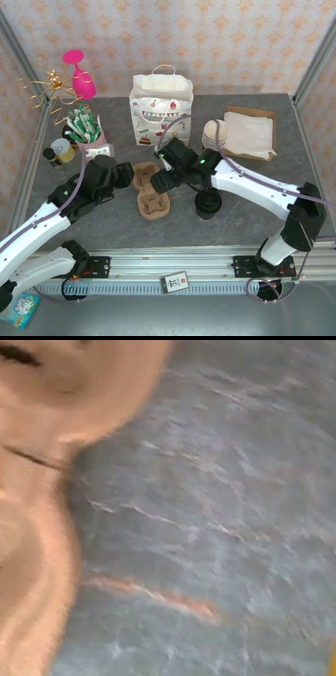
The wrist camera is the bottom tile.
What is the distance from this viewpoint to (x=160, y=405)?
0.255m

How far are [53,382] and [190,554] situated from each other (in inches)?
3.43

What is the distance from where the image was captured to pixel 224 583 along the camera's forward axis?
0.259 metres

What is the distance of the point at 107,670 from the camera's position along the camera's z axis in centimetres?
25.8

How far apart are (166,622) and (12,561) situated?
0.071 meters

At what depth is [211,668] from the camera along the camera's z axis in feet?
0.854

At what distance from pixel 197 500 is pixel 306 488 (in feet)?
0.140

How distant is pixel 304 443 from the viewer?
10.21 inches

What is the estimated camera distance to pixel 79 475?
25.4 cm

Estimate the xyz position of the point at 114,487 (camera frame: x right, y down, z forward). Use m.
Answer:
(-0.022, -0.009, 0.255)

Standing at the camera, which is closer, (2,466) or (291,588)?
(2,466)

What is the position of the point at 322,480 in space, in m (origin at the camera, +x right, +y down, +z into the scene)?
(0.059, -0.012, 0.260)

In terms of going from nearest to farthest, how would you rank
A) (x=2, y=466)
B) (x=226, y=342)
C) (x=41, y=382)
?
(x=2, y=466), (x=41, y=382), (x=226, y=342)

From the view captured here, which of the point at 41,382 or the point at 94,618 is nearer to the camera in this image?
the point at 41,382

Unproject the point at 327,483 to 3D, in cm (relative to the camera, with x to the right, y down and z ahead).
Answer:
(6.1, -1.0, 26.0)

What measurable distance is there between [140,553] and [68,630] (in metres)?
0.042

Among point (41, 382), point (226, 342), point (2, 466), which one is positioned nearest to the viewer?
point (2, 466)

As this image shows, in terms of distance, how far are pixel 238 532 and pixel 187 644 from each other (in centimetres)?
4.8

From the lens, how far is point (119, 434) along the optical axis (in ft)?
0.834

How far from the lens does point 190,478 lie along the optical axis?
0.257 meters

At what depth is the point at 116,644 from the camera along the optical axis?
0.257 metres

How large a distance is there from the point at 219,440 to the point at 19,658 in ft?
0.388
